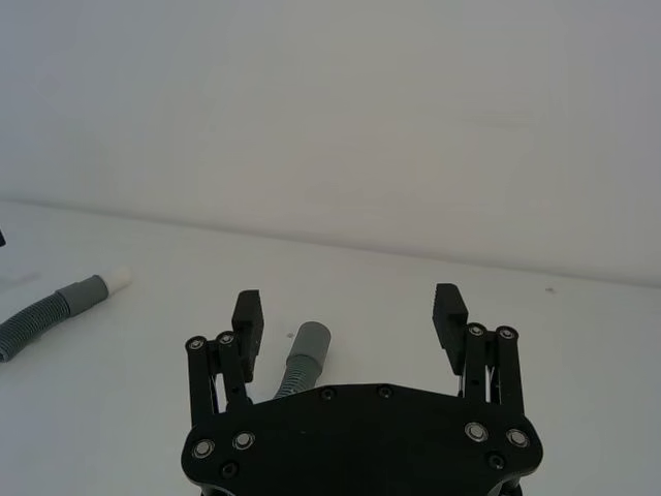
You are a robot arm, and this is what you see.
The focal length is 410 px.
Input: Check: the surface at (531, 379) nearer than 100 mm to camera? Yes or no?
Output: no
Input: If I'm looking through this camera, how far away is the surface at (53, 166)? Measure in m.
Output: Estimated at 0.490 m.
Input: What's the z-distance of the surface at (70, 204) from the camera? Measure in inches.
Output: About 20.4 in.
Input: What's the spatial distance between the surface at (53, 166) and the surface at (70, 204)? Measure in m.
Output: They're about 0.051 m apart.
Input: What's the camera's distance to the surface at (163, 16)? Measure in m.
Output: I'd say 0.373 m.
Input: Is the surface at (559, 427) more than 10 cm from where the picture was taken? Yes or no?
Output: yes
